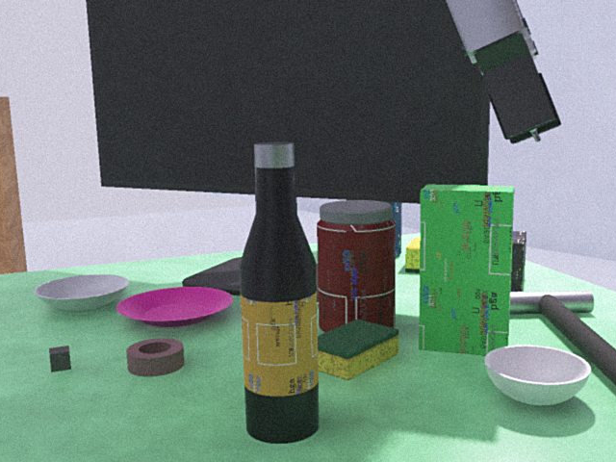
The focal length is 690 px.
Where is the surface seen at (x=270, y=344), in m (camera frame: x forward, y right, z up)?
(0.523, -0.028, -0.086)

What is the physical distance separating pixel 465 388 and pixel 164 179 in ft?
1.969

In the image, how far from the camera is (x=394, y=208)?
1093mm

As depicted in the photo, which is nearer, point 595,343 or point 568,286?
point 595,343

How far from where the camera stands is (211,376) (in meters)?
0.671

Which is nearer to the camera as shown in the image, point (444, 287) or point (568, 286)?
point (444, 287)

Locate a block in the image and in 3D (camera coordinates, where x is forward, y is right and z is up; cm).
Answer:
[60,358], at (69.3, -24.6, -12.7)

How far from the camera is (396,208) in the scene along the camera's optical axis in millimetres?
1096

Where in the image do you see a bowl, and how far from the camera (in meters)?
(82,290), 0.951 meters

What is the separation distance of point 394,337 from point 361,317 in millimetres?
52

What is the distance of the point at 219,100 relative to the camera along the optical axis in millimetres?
983

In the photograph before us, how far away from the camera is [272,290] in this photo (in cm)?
51.5

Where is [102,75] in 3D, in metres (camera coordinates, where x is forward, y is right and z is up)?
(1.068, -0.315, 0.238)

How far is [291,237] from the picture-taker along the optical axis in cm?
51.9

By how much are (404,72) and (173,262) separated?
1.649 feet

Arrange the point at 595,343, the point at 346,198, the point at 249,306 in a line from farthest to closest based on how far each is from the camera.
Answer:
1. the point at 346,198
2. the point at 595,343
3. the point at 249,306

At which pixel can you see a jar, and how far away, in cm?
(356, 264), 73.2 cm

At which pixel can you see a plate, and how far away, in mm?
(174, 305), 887 mm

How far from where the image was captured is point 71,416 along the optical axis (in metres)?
0.597

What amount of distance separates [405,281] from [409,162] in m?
0.195

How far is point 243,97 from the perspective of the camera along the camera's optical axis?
3.164 ft
